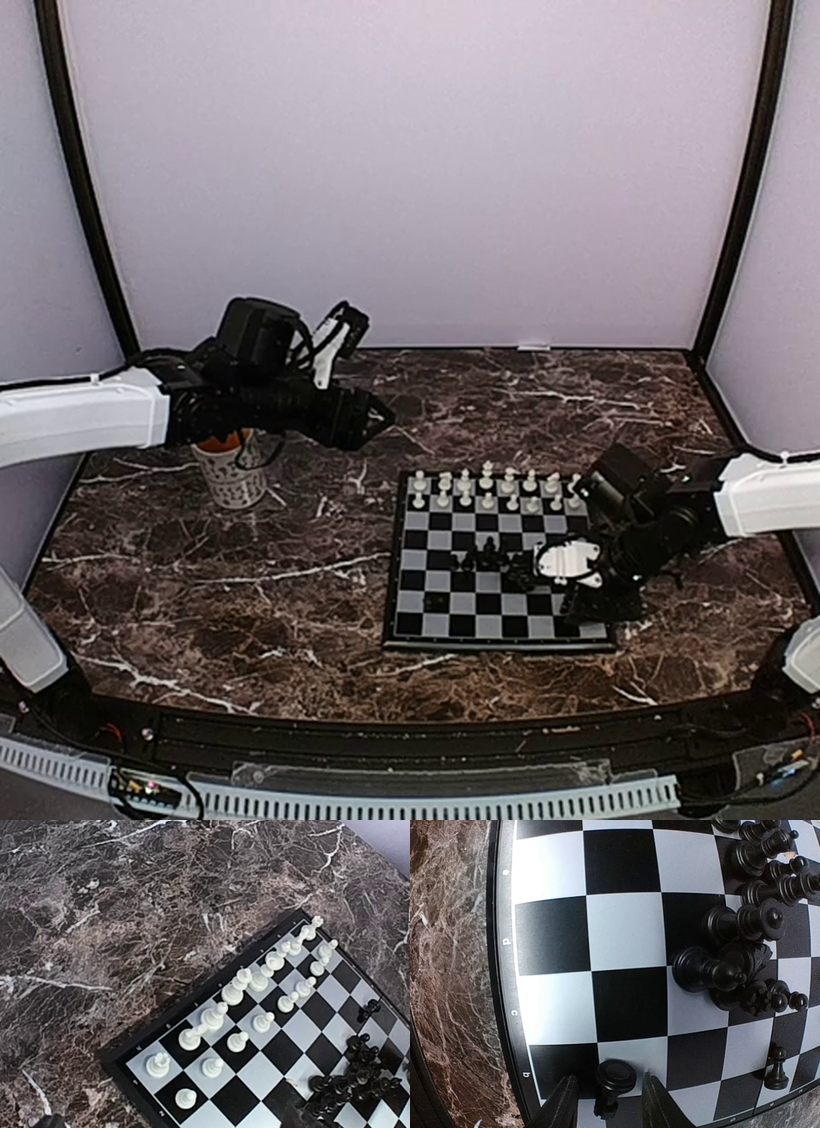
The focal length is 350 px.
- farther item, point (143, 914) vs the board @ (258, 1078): Point (143, 914)
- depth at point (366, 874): 51.0 centimeters
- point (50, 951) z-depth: 31.1 centimeters
